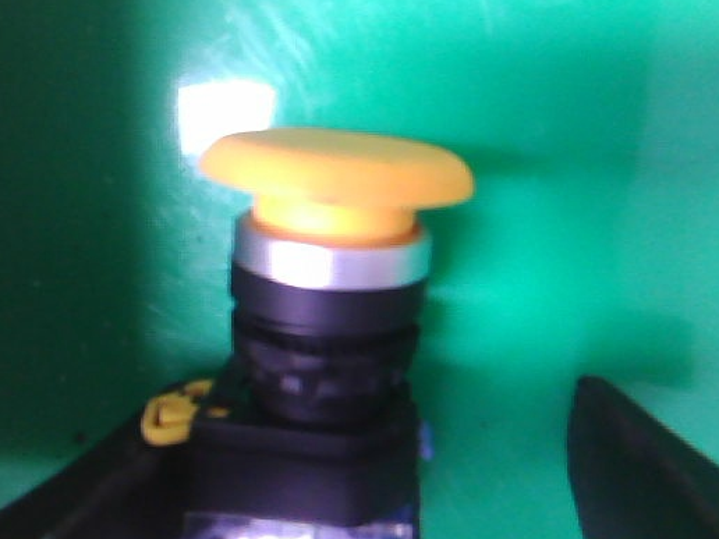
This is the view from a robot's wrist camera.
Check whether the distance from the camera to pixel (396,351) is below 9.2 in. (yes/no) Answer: Yes
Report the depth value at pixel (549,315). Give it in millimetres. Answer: Approximately 126 mm
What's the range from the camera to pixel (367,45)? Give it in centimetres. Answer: Approximately 11.6 cm
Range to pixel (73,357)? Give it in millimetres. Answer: Approximately 129 mm
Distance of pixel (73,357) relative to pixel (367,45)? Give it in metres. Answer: Approximately 0.077 m
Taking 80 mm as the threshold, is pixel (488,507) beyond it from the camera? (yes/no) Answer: Yes
